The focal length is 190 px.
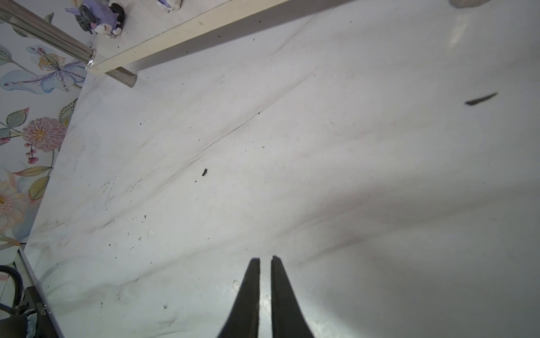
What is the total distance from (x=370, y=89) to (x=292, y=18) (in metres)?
0.113

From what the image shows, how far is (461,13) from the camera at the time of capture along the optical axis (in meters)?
0.121

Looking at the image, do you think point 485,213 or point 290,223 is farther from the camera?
point 290,223

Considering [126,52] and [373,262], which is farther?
[126,52]

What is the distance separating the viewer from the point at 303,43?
17.9 centimetres

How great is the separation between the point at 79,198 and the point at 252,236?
1.348 feet

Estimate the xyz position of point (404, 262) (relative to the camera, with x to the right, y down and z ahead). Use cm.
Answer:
(8.1, 5.5, 10.7)

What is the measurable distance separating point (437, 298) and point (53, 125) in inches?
33.32

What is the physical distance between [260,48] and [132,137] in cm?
25.3

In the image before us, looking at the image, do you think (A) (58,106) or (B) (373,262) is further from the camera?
(A) (58,106)

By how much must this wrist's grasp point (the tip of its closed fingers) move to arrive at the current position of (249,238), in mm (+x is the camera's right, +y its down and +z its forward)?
(-11, 13, 67)

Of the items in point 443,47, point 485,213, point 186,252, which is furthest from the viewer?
point 186,252

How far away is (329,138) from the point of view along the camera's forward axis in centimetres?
14.6

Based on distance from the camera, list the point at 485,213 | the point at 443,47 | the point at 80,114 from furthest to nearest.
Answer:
the point at 80,114
the point at 443,47
the point at 485,213

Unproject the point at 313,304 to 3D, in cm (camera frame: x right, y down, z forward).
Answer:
(3.4, 9.0, 12.5)

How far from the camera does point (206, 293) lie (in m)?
0.170

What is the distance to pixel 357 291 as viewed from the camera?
11.5 cm

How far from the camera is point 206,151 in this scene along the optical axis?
0.213 metres

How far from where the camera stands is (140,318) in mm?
206

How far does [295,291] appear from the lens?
133 millimetres

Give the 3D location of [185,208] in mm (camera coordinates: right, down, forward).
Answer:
(-86, 51, 210)

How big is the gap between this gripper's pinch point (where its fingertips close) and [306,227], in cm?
5.6

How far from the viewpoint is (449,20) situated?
12.3 cm

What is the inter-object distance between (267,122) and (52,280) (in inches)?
19.20

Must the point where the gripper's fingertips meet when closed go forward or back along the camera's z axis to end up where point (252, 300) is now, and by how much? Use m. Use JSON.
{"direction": "back", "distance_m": 0.028}

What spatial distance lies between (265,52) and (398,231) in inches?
7.45

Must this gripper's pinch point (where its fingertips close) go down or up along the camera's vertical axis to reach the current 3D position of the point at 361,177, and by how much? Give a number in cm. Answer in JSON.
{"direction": "up", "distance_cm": 3.9}
